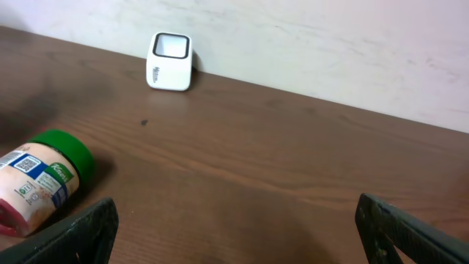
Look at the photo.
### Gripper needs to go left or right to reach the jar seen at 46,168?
Left.

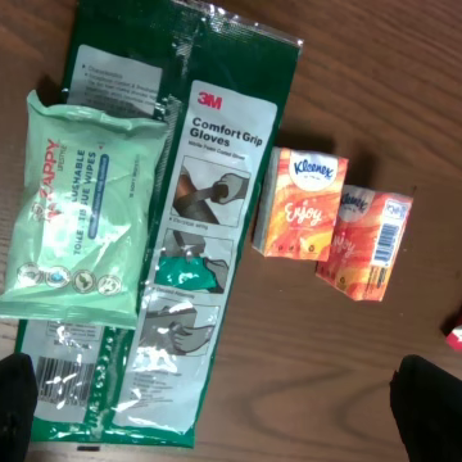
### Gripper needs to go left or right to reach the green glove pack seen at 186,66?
Left.

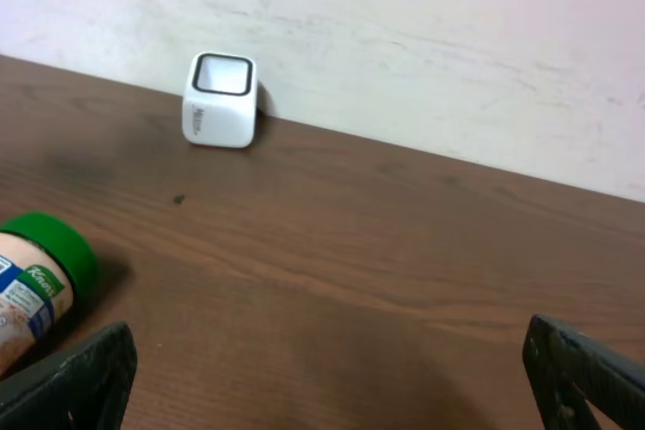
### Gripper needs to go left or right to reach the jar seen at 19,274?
Left.

